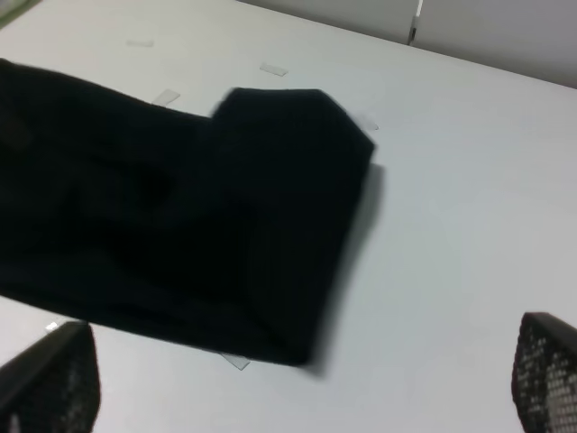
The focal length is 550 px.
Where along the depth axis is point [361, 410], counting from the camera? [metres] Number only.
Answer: 0.374
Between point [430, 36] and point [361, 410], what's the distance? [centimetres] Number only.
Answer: 46.1
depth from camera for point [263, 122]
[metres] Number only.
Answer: 0.518
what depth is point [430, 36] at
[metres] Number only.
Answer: 0.657
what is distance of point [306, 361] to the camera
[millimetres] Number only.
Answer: 393
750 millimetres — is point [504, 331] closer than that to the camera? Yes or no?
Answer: yes
